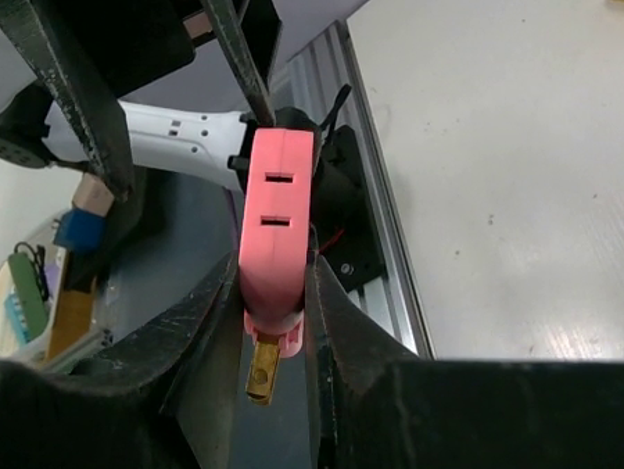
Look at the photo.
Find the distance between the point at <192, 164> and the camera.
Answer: 506 mm
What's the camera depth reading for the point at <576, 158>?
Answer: 441 mm
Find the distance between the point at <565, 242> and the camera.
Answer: 424 mm
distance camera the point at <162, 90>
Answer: 798 mm
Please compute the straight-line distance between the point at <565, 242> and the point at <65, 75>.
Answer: 379 mm
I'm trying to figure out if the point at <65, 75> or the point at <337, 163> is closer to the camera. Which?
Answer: the point at <65, 75>
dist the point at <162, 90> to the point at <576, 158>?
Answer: 585 mm
